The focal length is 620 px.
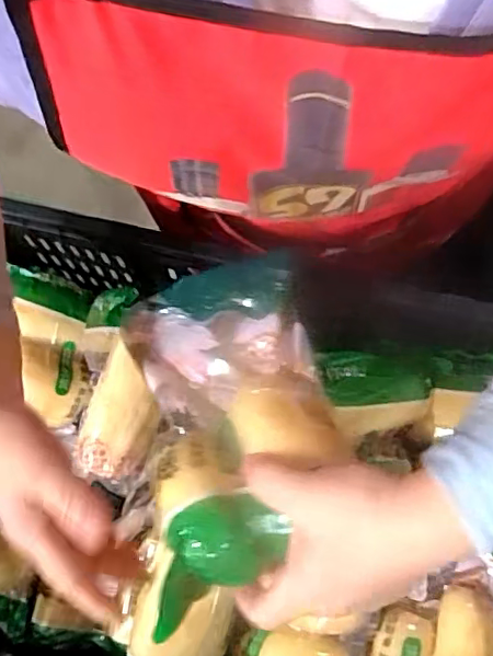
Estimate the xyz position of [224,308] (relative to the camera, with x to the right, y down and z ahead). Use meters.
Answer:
(-0.016, -0.013, 0.451)

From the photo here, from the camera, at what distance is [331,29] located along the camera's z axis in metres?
0.219

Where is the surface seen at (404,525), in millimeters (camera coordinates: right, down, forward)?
(72, 90, 277)

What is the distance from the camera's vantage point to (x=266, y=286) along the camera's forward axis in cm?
44.3

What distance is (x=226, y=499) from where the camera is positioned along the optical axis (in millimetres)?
334

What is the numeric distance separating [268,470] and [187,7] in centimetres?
21.0

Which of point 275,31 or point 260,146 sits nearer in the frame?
point 275,31

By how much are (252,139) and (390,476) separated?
0.544 feet

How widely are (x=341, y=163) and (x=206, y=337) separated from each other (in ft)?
0.672

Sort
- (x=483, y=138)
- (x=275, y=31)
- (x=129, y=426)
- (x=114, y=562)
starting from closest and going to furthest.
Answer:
(x=275, y=31), (x=483, y=138), (x=114, y=562), (x=129, y=426)

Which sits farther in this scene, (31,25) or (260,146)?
(260,146)

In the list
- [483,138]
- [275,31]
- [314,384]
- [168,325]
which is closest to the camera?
[275,31]

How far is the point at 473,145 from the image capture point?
266 mm

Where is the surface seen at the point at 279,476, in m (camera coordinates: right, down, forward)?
(0.017, 0.077, 0.312)

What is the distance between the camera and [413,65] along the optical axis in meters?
0.221

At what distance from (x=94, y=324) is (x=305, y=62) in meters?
0.377

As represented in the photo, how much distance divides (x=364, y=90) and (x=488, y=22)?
4.4 centimetres

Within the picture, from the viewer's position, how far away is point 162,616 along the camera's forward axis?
0.327m

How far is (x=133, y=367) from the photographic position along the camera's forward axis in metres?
0.565

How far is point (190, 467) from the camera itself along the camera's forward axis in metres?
0.352

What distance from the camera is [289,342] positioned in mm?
436

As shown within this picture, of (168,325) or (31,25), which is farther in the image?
(168,325)

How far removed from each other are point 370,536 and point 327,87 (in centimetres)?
19.3
